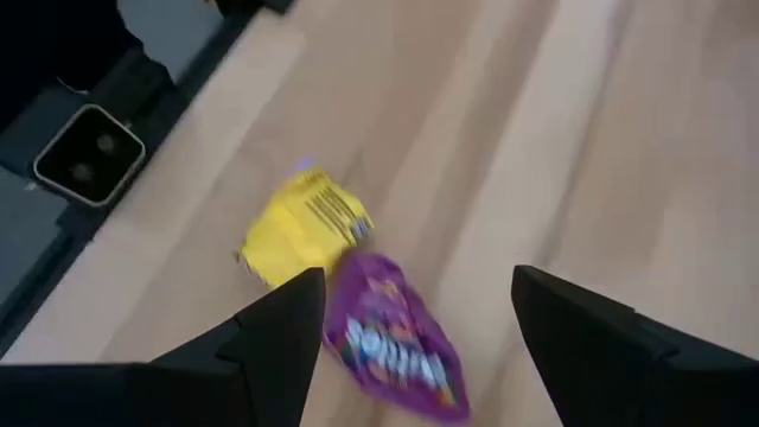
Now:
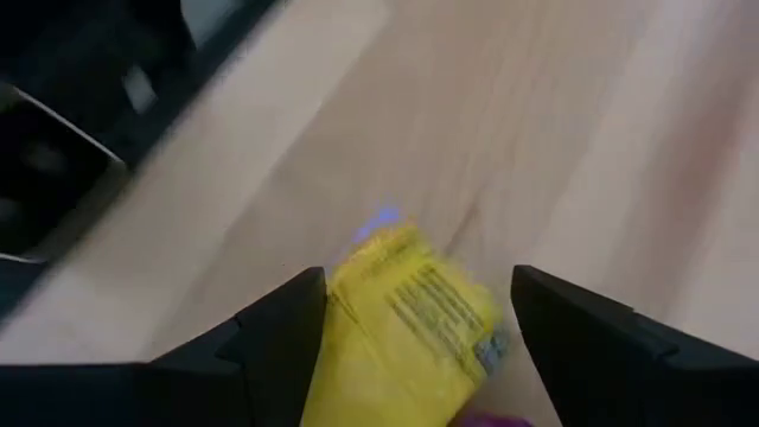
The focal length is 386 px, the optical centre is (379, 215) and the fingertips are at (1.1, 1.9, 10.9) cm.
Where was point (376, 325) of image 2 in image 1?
[299, 213]
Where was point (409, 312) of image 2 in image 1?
[316, 208]
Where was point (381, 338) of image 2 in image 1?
[301, 218]
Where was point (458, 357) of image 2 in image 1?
[341, 229]
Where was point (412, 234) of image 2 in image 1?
[320, 172]
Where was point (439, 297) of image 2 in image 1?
[332, 201]
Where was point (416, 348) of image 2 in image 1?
[320, 223]
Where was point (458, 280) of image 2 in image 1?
[342, 194]
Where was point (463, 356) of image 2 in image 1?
[343, 229]
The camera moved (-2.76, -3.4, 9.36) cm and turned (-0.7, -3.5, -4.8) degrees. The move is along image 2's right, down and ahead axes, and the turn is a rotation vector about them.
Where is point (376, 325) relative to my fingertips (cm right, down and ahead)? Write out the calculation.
In image 1: (299, 213)
Lens distortion: small
With the camera's turn undone = (299, 213) rotated by (0.7, 3.5, 4.8) degrees = (324, 203)
Shift in y = 203 − 325 = -122 px
Pixels from centre = 203 − 215 = -12 px
Depth = (focal length × move down − pixels from centre × move ahead) ÷ shift = (386 × (-3.4) − (-12) × 9.36) ÷ (-122) = (-1312.4 − (-112.32)) ÷ (-122) = -1200.08 ÷ (-122) = 9.8 cm
Right of the camera = (x − centre x) × depth ÷ focal length = (376 − 379) × 9.8 ÷ 386 = -0.1 cm
Down from the camera = (y − centre y) × depth ÷ focal length = (325 − 215) × 9.8 ÷ 386 = 2.8 cm
From the fingertips = (right, down, depth) − fingertips = (-0.1, 2.8, 9.8) − (1.1, 1.9, 10.9) = (-1.2, 0.9, -1.1) cm
Between the fingers? yes
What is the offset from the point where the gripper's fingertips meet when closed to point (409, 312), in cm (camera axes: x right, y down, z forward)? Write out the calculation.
In image 1: (316, 208)
Lens distortion: small
With the camera's turn undone = (316, 208) rotated by (0.7, 3.5, 4.8) degrees = (341, 199)
Shift in y = 199 − 312 = -113 px
Pixels from centre = 199 − 215 = -16 px
Depth = (focal length × move down − pixels from centre × move ahead) ÷ shift = (386 × (-3.4) − (-16) × 9.36) ÷ (-113) = (-1312.4 − (-149.76)) ÷ (-113) = -1162.64 ÷ (-113) = 10.3 cm
Right of the camera = (x − centre x) × depth ÷ focal length = (409 − 379) × 10.3 ÷ 386 = 0.8 cm
Down from the camera = (y − centre y) × depth ÷ focal length = (312 − 215) × 10.3 ÷ 386 = 2.6 cm
From the fingertips = (right, down, depth) − fingertips = (0.8, 2.6, 10.3) − (1.1, 1.9, 10.9) = (-0.3, 0.7, -0.6) cm
Between the fingers? yes
